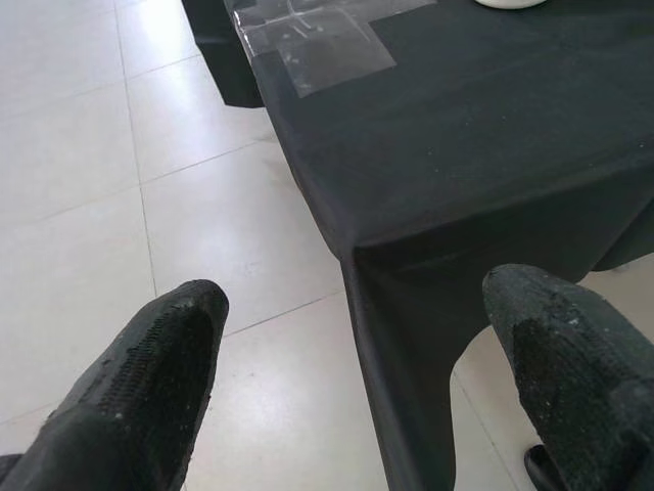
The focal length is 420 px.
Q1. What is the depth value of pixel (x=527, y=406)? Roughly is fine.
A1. Roughly 8 centimeters

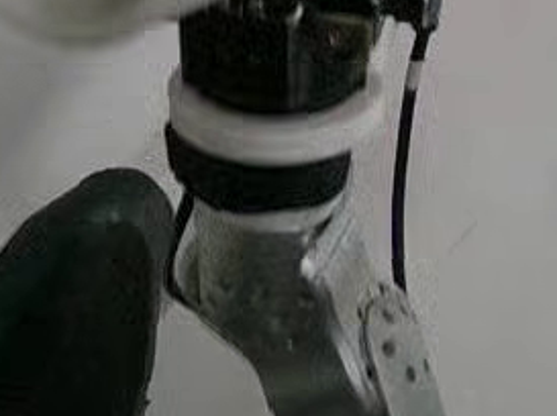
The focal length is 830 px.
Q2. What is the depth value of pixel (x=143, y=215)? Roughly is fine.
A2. Roughly 9 centimeters

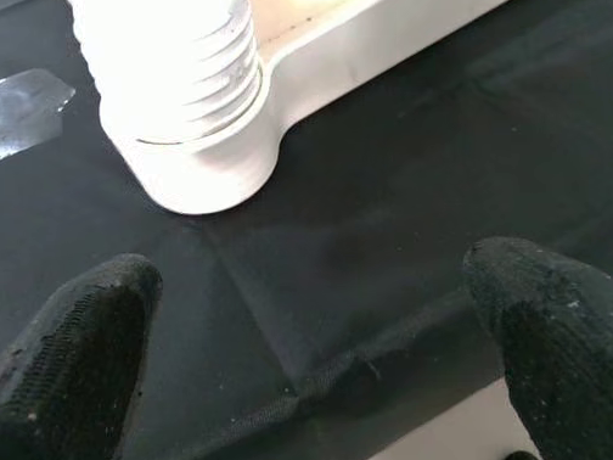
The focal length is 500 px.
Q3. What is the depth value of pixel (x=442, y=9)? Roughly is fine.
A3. Roughly 23 centimeters

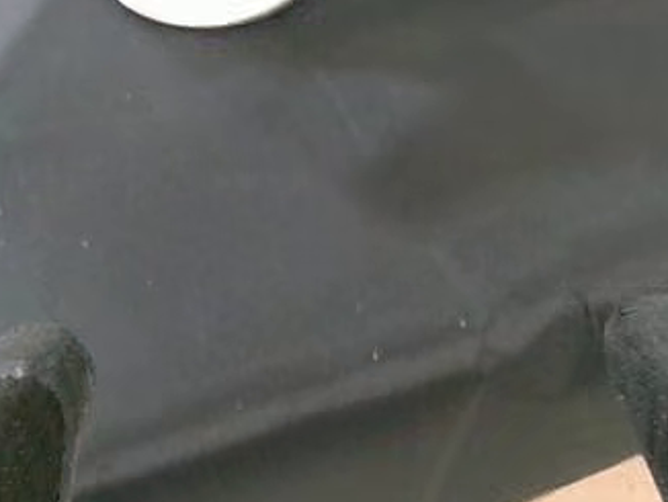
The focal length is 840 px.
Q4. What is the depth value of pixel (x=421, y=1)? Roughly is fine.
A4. Roughly 21 centimeters

